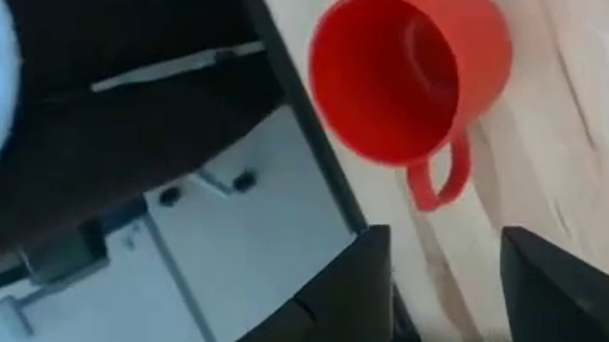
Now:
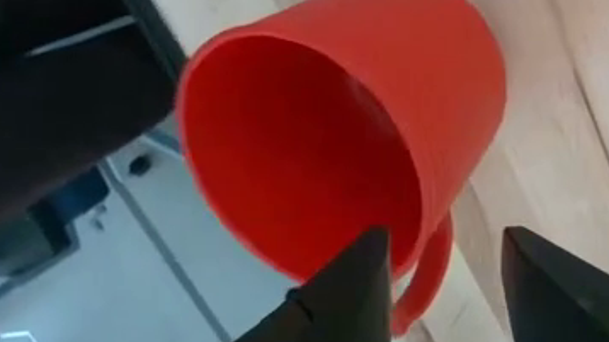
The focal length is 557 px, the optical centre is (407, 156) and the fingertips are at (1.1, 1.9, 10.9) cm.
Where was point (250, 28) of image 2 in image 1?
out of view
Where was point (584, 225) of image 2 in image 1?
[563, 164]
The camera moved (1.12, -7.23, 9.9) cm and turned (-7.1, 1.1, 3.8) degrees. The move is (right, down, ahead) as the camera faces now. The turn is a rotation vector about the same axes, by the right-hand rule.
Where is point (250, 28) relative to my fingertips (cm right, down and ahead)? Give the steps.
Same point in image 1: out of view, so can't triangulate
Estimated depth: about 14.8 cm
Right of the camera = (x - centre x) * depth / focal length = (250 - 407) * 14.8 / 557 = -4.2 cm
Down from the camera = (y - centre y) * depth / focal length = (28 - 156) * 14.8 / 557 = -3.4 cm
From the fingertips = (right, down, depth) - fingertips = (-4.2, -3.4, 14.8) - (1.1, 1.9, 10.9) = (-5.3, -5.3, 3.9) cm
Would the fingertips close on that exact spot? no
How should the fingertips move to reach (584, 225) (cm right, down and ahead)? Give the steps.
Same point in image 1: (563, 164)
Lens distortion: small
Without the rotation = (563, 164) rotated by (7.1, -1.1, -3.8) degrees = (550, 85)
Parallax in y = 85 - 225 = -140 px
Pixels from centre = 85 - 156 = -71 px
Depth = (focal length * move down - pixels from centre * move ahead) / parallax = (557 * (-7.23) - (-71) * 9.9) / (-140) = (-4027.11 - (-702.9)) / (-140) = -3324.21 / (-140) = 23.7 cm
Right of the camera = (x - centre x) * depth / focal length = (584 - 407) * 23.7 / 557 = 7.5 cm
Down from the camera = (y - centre y) * depth / focal length = (225 - 156) * 23.7 / 557 = 2.9 cm
From the fingertips = (right, down, depth) - fingertips = (7.5, 2.9, 23.7) - (1.1, 1.9, 10.9) = (6.4, 1.0, 12.8) cm
Would the fingertips close on that exact spot? no
